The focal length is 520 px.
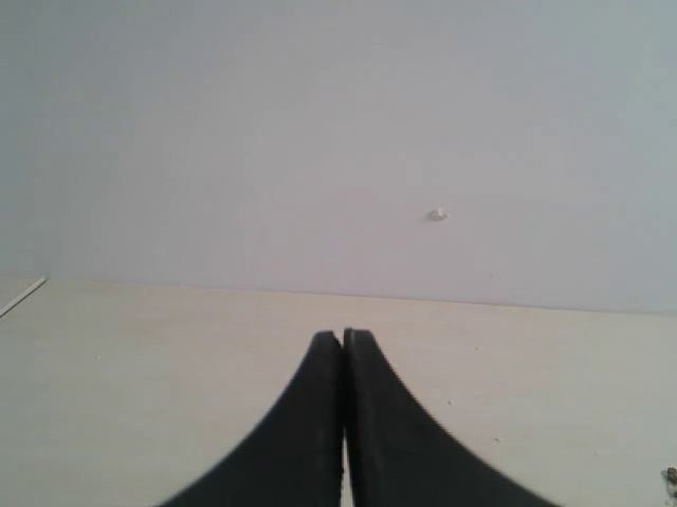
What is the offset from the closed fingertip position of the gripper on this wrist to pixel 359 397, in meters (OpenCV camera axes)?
(0.002, -0.004, -0.033)

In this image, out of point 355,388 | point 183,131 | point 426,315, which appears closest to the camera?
point 355,388

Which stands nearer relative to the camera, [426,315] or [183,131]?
[183,131]

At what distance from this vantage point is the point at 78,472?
0.40 meters

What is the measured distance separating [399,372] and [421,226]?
0.650 ft

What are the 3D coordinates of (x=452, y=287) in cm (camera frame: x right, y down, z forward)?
(15.7, 7.9, 70.7)

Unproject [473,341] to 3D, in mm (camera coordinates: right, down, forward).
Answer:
(164, 134, 625)

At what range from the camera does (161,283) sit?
2.307 feet

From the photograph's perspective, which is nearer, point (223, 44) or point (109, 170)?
point (223, 44)

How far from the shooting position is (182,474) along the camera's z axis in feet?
1.31

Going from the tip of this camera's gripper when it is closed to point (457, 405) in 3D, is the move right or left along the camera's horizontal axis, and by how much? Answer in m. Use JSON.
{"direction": "right", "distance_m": 0.115}

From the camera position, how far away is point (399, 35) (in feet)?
1.85

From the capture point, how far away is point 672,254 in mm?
683

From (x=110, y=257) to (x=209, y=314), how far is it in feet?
0.53

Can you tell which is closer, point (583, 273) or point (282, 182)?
point (282, 182)

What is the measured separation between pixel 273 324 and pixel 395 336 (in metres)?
0.15

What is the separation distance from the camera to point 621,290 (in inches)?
27.89

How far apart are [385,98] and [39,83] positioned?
388 millimetres

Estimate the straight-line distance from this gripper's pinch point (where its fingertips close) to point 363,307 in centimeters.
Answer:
57.2

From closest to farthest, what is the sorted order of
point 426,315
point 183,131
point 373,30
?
point 373,30 → point 183,131 → point 426,315

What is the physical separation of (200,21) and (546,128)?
406 mm

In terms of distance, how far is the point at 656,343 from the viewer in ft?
2.15

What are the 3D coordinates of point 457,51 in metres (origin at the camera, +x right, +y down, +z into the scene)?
(0.132, -0.196, 0.572)

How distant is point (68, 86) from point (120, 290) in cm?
26.2

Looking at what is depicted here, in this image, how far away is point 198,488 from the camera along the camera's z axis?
6.3cm

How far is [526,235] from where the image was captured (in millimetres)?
672

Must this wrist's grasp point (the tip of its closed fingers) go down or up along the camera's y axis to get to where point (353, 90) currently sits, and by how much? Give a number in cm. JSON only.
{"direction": "up", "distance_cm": 19.0}
